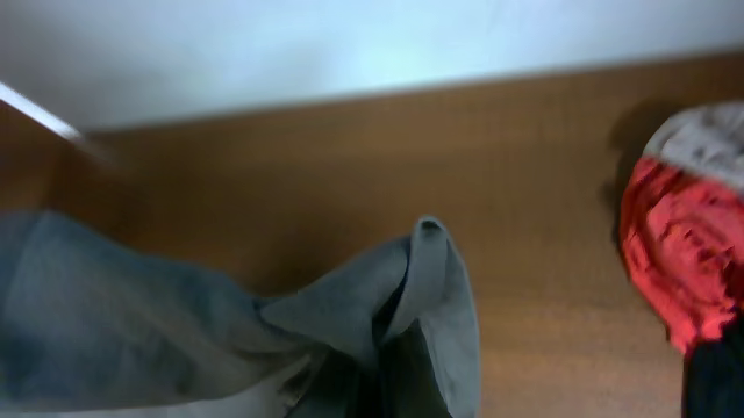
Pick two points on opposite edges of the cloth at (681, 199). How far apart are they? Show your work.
True size: about 30.0 cm
Endpoints: (681, 114), (681, 351)
Size in the image = 351 - 114 = 237 px
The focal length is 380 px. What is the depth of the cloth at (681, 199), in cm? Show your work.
Distance from the camera = focal length * true size / size in the image = 380 * 30.0 / 237 = 48.1 cm
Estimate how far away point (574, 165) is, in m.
0.587
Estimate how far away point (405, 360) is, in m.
0.072
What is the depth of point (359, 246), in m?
0.628
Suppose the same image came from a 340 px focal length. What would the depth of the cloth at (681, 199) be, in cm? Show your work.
Distance from the camera = focal length * true size / size in the image = 340 * 30.0 / 237 = 43.0 cm
